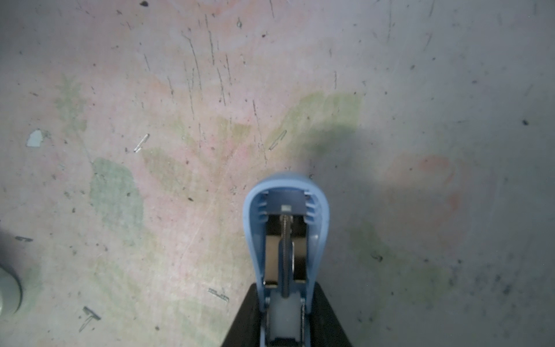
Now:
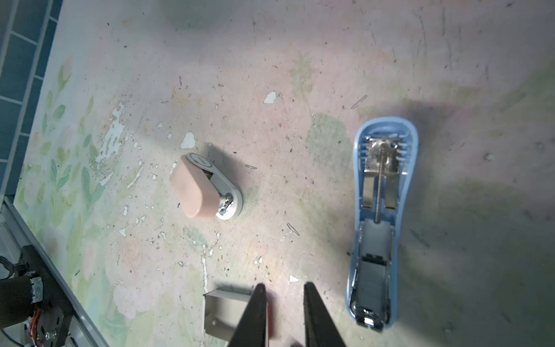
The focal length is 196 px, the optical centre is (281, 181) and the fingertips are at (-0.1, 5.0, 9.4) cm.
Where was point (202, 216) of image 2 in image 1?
out of view
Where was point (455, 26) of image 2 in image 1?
[222, 54]
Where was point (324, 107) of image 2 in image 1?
[105, 151]
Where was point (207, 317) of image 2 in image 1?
out of view
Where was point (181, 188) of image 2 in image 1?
out of view
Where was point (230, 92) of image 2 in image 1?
out of view
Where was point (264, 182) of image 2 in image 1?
[45, 258]
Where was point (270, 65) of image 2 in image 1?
[27, 91]
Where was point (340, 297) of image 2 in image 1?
out of view
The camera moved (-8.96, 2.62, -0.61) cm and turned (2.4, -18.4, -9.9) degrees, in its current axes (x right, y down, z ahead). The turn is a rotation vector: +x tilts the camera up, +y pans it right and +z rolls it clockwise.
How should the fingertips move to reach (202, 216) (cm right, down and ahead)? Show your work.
Match in image 1: out of view, so can't triangulate
Estimated depth: about 13.9 cm
Right of the camera: about -5.6 cm
Down from the camera: about 2.3 cm
Offset = (right, down, depth) - fingertips = (-5.6, 2.3, 13.9) - (-0.1, 5.0, 9.4) = (-5.5, -2.7, 4.5) cm
Between the fingers? no
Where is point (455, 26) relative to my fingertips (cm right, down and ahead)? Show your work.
Match in image 1: (222, 54)
Lens distortion: small
Without the rotation = (222, 54) rotated by (-2.4, 18.4, 9.9) degrees = (308, 66)
Disparity in x = 308 - 455 = -147 px
Pixels from centre = 308 - 281 = 27 px
Depth = (focal length * move right - pixels from centre * move ahead) / disparity = (196 * (-8.96) - 27 * (-0.61)) / (-147) = (-1756.16 - (-16.47)) / (-147) = -1739.69 / (-147) = 11.8 cm
Right of the camera: about 10.4 cm
Down from the camera: about -8.8 cm
Offset = (right, down, depth) - fingertips = (10.4, -8.8, 11.8) - (-0.1, 5.0, 9.4) = (10.5, -13.8, 2.4) cm
Between the fingers? no
